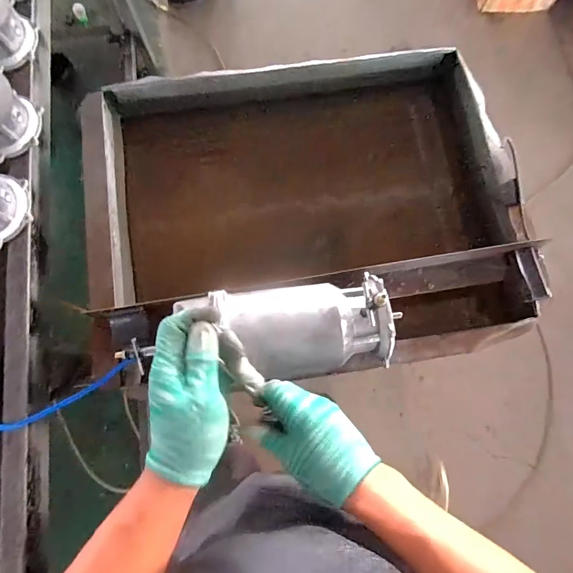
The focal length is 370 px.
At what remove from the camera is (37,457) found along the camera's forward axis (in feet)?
1.922

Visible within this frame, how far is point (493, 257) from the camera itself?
630mm

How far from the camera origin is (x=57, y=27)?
150.1 centimetres

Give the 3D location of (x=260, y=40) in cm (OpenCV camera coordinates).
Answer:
(-11.6, -112.0, 173.6)

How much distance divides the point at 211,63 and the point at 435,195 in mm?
1383

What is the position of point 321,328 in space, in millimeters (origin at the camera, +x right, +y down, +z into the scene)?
(47, 57, 498)

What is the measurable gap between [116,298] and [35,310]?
0.137 meters

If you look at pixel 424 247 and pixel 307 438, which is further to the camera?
pixel 424 247

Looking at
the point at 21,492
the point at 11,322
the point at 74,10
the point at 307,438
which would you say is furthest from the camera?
the point at 74,10

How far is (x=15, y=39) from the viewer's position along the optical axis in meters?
0.698

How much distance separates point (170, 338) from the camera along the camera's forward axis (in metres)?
0.328

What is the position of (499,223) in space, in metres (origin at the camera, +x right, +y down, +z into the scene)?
(0.399, -0.118, 0.698)

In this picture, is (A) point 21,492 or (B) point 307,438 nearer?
(B) point 307,438

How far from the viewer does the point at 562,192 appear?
1646 mm

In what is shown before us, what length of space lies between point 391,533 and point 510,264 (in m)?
0.496

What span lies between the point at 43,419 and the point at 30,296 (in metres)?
0.201

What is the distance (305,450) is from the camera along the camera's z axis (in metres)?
0.357

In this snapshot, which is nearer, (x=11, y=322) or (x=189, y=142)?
(x=11, y=322)

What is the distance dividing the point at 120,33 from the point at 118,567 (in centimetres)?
176.0

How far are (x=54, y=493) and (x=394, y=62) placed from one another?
3.272 feet

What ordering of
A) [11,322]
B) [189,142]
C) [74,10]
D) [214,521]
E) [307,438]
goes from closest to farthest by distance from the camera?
[307,438] < [214,521] < [11,322] < [189,142] < [74,10]

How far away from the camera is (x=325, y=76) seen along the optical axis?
0.788m

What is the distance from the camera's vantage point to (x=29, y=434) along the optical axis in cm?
57.8
